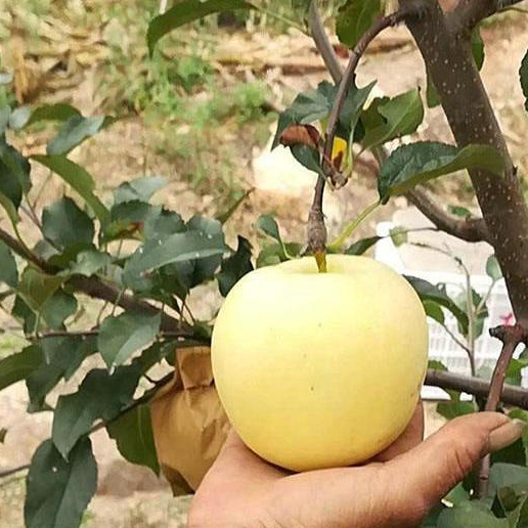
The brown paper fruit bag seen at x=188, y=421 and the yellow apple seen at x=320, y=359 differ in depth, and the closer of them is the yellow apple.
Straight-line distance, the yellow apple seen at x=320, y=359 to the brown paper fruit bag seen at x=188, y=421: 178 mm.
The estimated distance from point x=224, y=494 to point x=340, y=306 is 122 mm.
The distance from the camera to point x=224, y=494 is 601 mm.
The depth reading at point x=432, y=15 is 534 mm.
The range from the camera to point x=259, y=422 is 551 mm.
